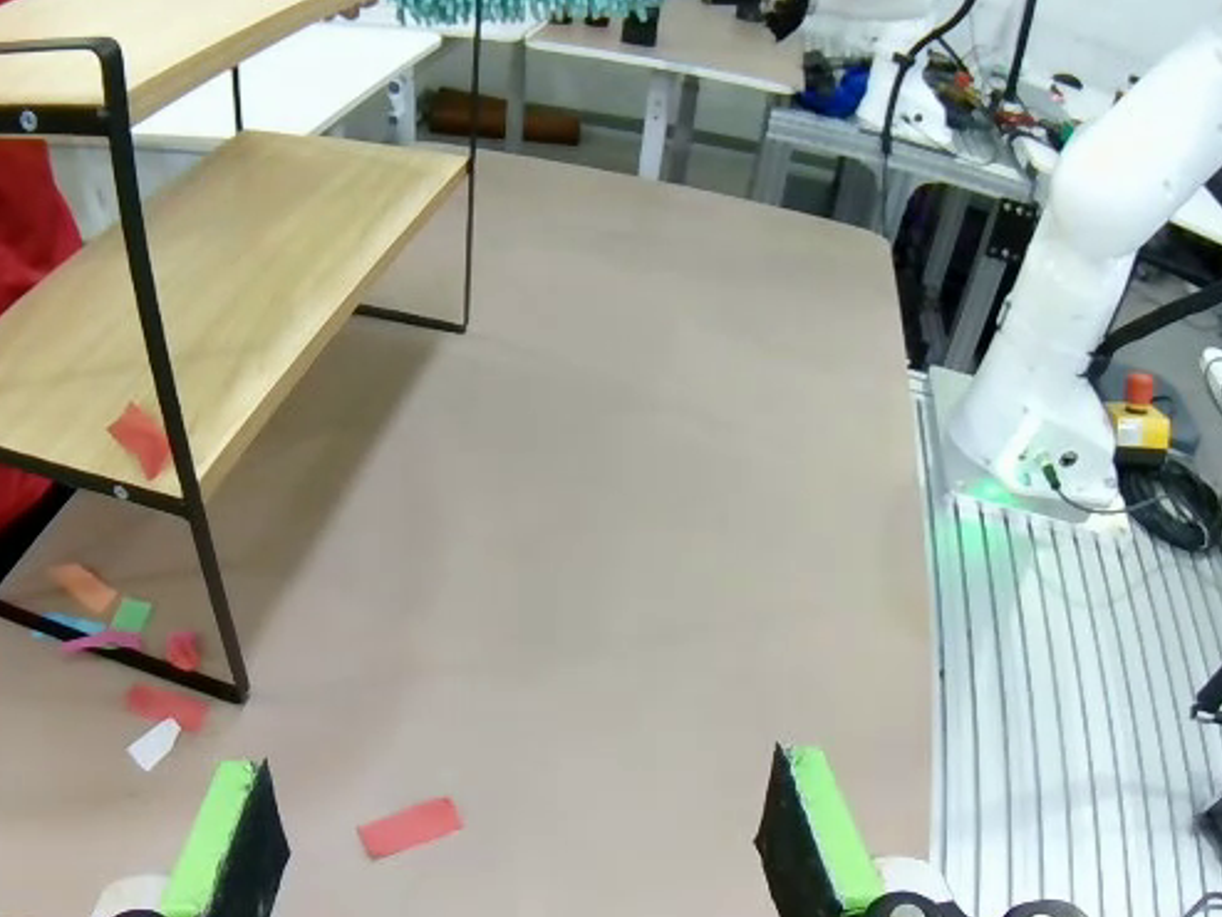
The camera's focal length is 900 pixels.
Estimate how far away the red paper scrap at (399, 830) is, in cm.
46.8
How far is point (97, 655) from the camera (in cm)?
50.7
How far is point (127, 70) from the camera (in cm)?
27.7
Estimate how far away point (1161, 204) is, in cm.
60.2
